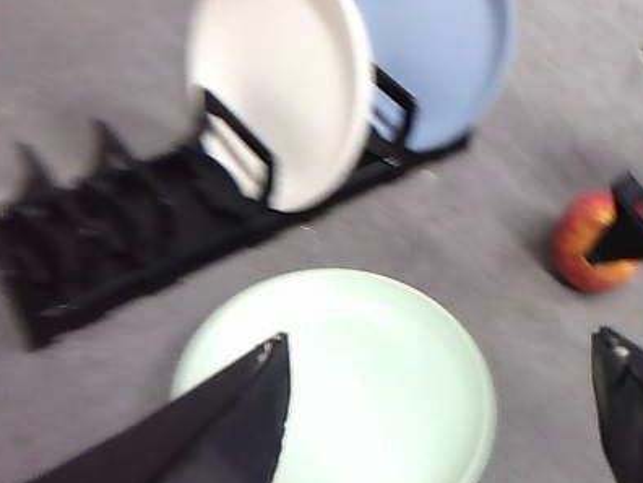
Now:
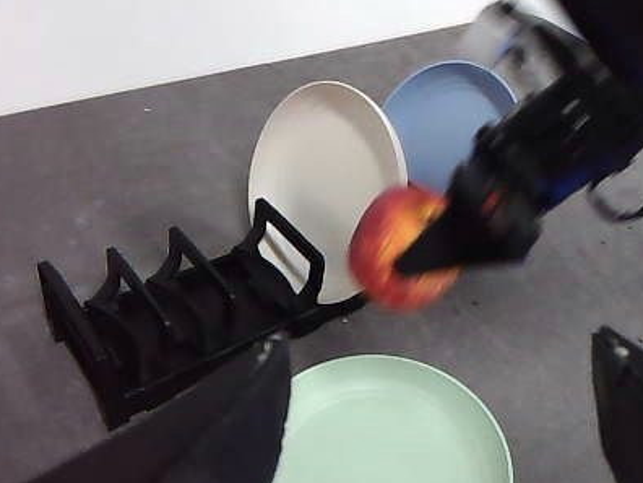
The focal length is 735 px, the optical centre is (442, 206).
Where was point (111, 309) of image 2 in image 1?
[31, 215]
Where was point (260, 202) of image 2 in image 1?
[205, 92]
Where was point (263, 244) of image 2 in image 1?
[209, 140]
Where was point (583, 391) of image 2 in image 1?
[575, 309]
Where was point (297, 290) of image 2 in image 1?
[250, 193]
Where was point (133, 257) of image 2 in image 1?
[59, 154]
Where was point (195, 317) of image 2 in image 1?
[130, 226]
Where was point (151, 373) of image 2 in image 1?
[77, 290]
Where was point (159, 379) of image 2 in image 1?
[86, 298]
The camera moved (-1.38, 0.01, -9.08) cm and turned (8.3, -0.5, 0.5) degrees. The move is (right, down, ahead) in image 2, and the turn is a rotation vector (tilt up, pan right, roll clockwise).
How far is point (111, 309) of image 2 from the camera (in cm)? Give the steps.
In image 1: (31, 215)
Lens distortion: small
With the camera's turn undone = (31, 215) rotated by (-8.3, 0.5, -0.5) degrees = (35, 326)
Disparity in x = 35 - 111 = -76 px
Pixels from centre = 35 - 442 = -407 px
Depth = (focal length * move right - pixels from centre * move ahead) / disparity = (735 * (-1.38) - (-407) * (-9.08)) / (-76) = (-1014.3 - 3695.56) / (-76) = -4709.86 / (-76) = 62.0 cm
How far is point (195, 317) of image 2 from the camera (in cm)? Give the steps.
In image 1: (130, 226)
Lens distortion: small
With the camera's turn undone = (130, 226) rotated by (-8.3, 0.5, -0.5) degrees = (134, 336)
Disparity in x = 134 - 195 = -61 px
Pixels from centre = 134 - 442 = -308 px
Depth = (focal length * move right - pixels from centre * move ahead) / disparity = (735 * (-1.38) - (-308) * (-9.08)) / (-61) = (-1014.3 - 2796.64) / (-61) = -3810.94 / (-61) = 62.5 cm
